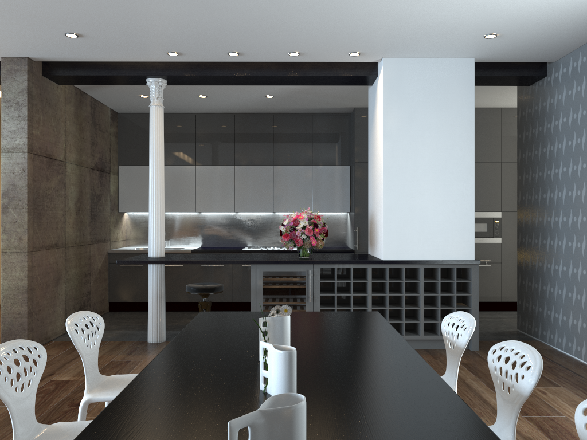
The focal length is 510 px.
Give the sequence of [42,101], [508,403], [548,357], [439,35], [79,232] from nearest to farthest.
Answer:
[508,403], [439,35], [548,357], [42,101], [79,232]

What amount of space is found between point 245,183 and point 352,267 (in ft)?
10.3

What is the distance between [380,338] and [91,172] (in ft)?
17.6

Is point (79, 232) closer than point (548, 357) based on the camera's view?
No

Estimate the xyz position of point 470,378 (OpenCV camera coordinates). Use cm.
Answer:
(150, 135, 432)

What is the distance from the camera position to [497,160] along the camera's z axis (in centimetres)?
744

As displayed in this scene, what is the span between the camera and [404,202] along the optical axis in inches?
204

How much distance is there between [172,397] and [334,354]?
2.70 feet

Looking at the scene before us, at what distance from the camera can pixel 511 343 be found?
217cm

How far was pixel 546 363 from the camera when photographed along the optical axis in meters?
4.77

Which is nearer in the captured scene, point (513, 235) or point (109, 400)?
point (109, 400)

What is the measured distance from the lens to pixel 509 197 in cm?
744

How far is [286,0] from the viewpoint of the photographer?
3.83m

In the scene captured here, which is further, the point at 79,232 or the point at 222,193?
the point at 222,193

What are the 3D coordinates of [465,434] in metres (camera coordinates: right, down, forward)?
(0.49, 0.61, 1.46)

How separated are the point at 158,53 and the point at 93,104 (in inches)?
89.1

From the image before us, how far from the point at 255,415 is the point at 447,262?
4.32 meters

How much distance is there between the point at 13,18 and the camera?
416 centimetres

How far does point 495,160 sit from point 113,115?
5703 millimetres

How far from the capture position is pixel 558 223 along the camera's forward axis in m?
5.25

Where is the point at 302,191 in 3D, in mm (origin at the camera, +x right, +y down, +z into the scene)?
(146, -447, 7845)

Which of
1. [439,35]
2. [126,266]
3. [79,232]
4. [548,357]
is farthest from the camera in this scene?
[126,266]

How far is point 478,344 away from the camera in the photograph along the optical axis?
5.51 metres
